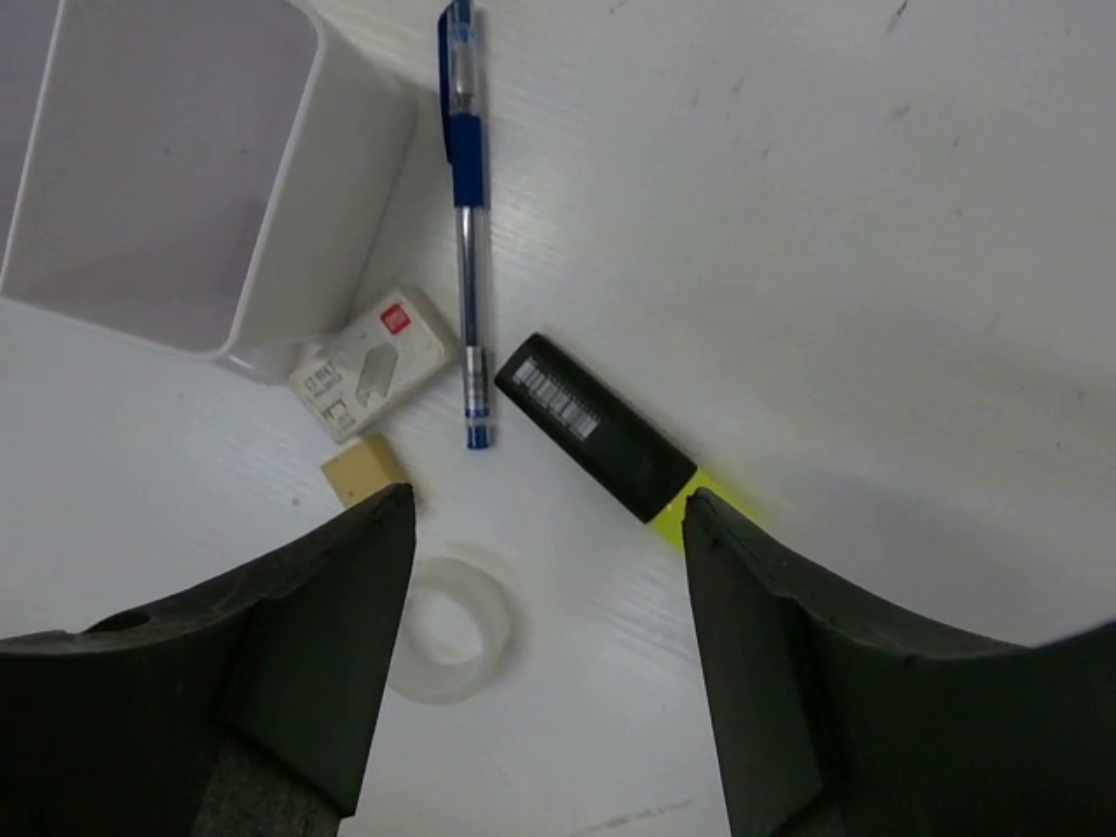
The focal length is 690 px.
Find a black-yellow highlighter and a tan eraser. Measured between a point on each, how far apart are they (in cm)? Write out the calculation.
Black-yellow highlighter: pixel (625, 454), depth ≈ 23.1 cm
Tan eraser: pixel (367, 466), depth ≈ 24.6 cm
Gap in the image plane ≈ 9.2 cm
Depth gap = 24.6 − 23.1 = 1.5 cm
Distance = √(gap in the image plane² + depth gap²) = √(9.2² + 1.5²) = 9.3 cm
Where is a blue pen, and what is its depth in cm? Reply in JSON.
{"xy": [459, 56], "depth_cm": 21.9}
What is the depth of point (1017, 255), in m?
0.218
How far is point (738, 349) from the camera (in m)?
0.234
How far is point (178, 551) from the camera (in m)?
0.276
